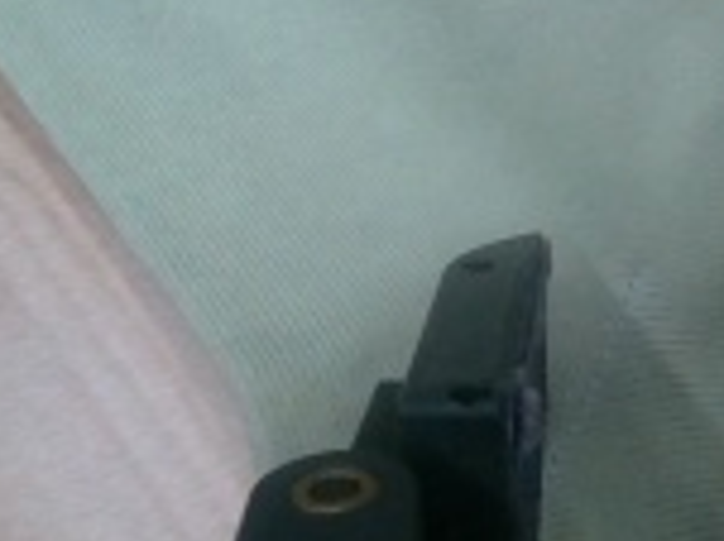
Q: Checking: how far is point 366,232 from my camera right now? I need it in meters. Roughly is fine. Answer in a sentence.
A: Seen from the camera, point 366,232 lies at a depth of 0.10 m.
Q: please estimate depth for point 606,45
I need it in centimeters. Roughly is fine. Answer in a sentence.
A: From where the picture was taken, point 606,45 is about 10 cm away.
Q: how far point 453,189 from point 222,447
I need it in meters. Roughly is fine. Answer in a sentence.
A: distance from point 453,189 to point 222,447 is roughly 0.04 m
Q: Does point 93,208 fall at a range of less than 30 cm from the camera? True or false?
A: true
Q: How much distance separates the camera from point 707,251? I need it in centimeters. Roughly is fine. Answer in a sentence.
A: In this image, the depth of point 707,251 is roughly 9 cm.
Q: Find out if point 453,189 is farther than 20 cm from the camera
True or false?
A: false
